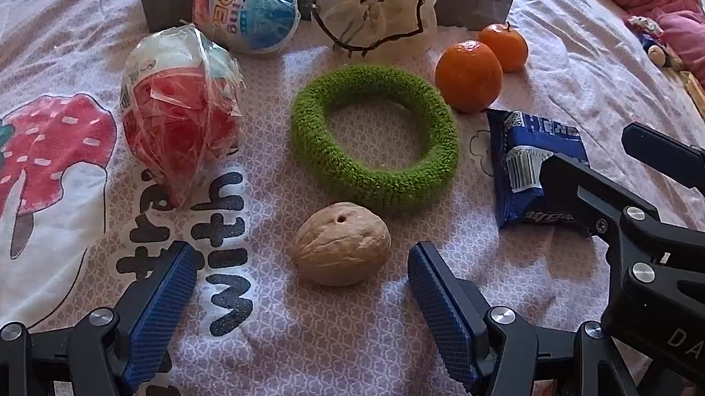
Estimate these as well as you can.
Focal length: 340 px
Suppose the red wrapped egg toy at pixel (180,113) gets bumped rightward in the photo. Does that move it toward the centre?

yes

Trimming a strip off just one side edge, which side, left or right, would you crop to cut out the walnut but keep the red wrapped egg toy at pixel (180,113)?

right

The arm sets a ruler down so it separates the blue snack packet at pixel (529,175) from the walnut. Which side of the ruler is the walnut on in the image, right or left?

left

Imagine looking back at the camera from the far side of the scene. Would the blue egg toy at pixel (247,6) be on your left or right compared to the blue snack packet at pixel (529,175)?

right

